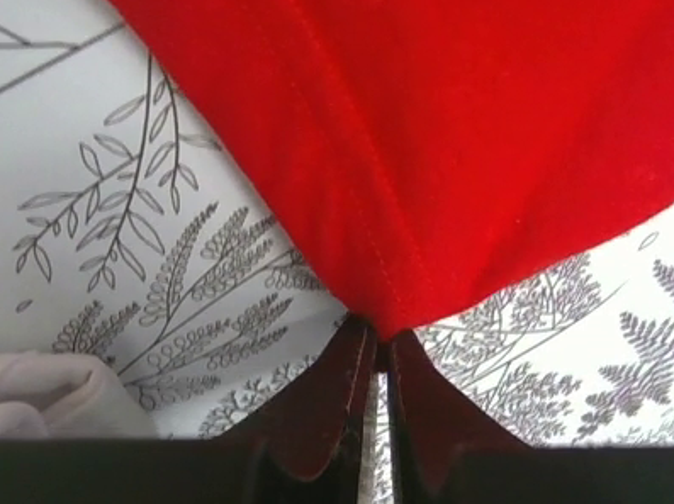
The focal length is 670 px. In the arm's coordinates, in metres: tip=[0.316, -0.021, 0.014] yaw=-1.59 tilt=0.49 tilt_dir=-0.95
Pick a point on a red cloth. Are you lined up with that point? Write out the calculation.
Red cloth: pixel (471, 51)
Where the gripper would land: (372, 318)
Gap right in the image: about 0.019 m
Gap up in the image: about 0.059 m
Image right, in the arm's axes = (cos(yaw), sin(yaw)) = (cos(-1.59), sin(-1.59)) = (-0.019, -1.000)
Image up, in the arm's axes = (-sin(yaw), cos(yaw)) = (1.000, -0.019)
Move = gap right * image right + gap up * image up = 0.019 * (-0.019, -1.000) + 0.059 * (1.000, -0.019) = (0.059, -0.020) m
Goal = tip + move = (0.316, -0.021) + (0.059, -0.020) = (0.375, -0.041) m
Length of the move = sqrt(0.059^2 + (-0.020)^2) = 0.062 m
Lined up (within 0.02 m)? 0.062 >= 0.02, so no
